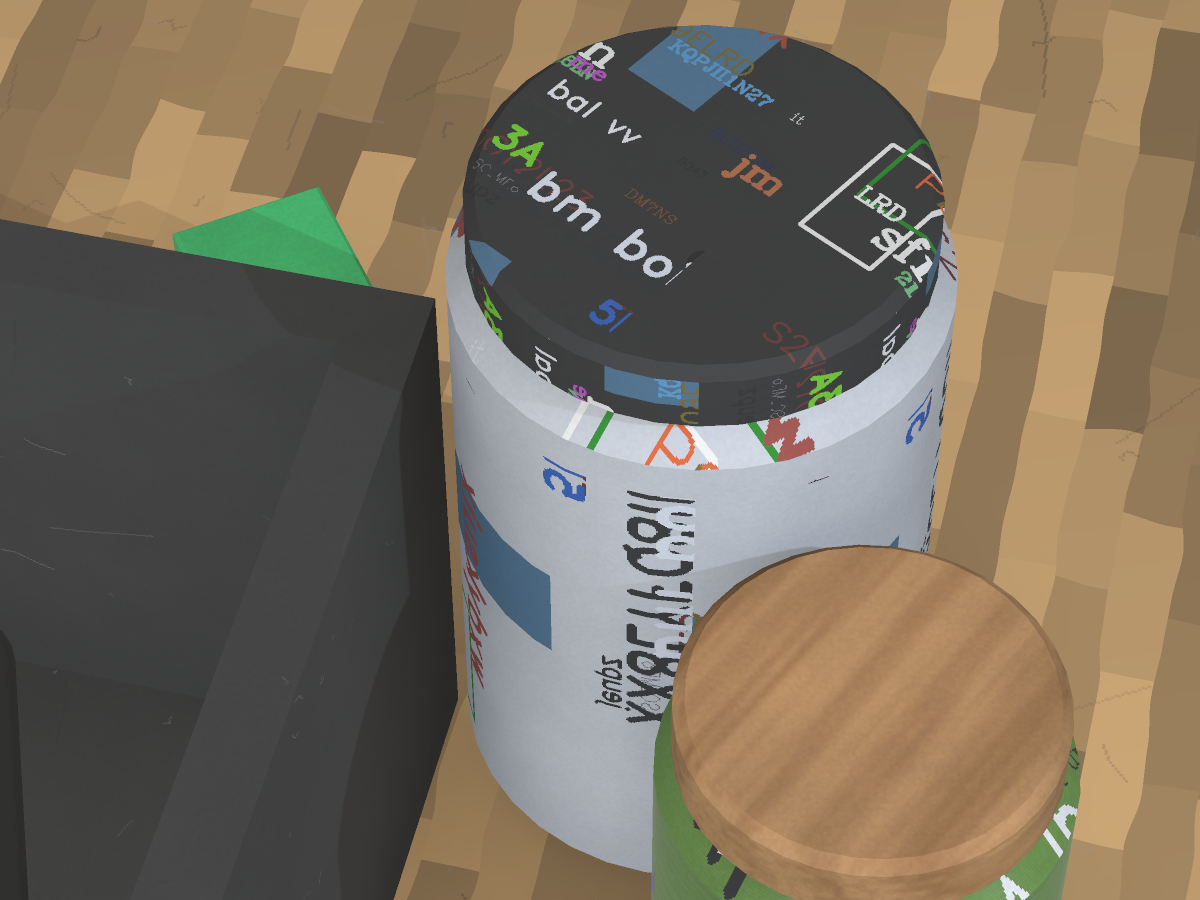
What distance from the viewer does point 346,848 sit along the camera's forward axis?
64.3 cm

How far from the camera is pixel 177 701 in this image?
0.721 metres

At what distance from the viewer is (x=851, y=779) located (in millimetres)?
582

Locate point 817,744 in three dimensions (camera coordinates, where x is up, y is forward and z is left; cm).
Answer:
(-4.7, 58.6, -3.4)

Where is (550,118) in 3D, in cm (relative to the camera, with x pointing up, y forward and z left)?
(5.5, 61.7, 0.8)

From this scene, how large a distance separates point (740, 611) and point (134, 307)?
118mm

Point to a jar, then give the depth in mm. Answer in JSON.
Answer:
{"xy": [676, 380], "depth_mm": 585}

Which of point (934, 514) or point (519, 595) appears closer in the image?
point (519, 595)

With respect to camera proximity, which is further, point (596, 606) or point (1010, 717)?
point (596, 606)

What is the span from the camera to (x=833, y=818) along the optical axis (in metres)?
0.577

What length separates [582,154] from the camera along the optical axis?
0.612m

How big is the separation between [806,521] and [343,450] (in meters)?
0.077

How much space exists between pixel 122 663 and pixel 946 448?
0.175 metres

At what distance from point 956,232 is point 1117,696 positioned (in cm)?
12.4

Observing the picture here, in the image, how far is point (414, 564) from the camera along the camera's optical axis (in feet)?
2.154

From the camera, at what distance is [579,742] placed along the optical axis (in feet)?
2.190

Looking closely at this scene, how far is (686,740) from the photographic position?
58.7cm

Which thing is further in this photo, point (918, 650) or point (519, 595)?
point (519, 595)
